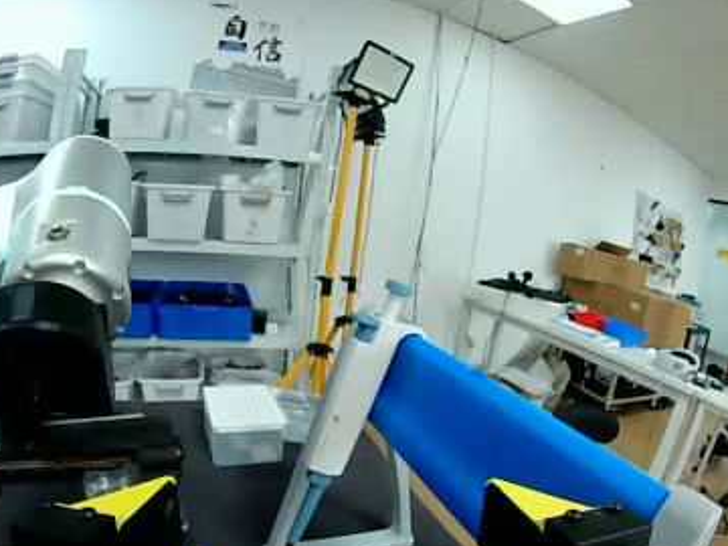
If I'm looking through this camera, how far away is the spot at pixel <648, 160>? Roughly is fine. Approx. 359cm.
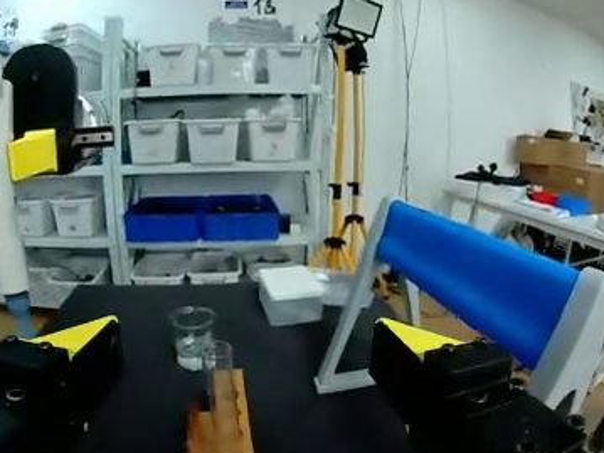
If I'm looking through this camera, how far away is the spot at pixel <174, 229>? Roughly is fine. Approx. 180cm.
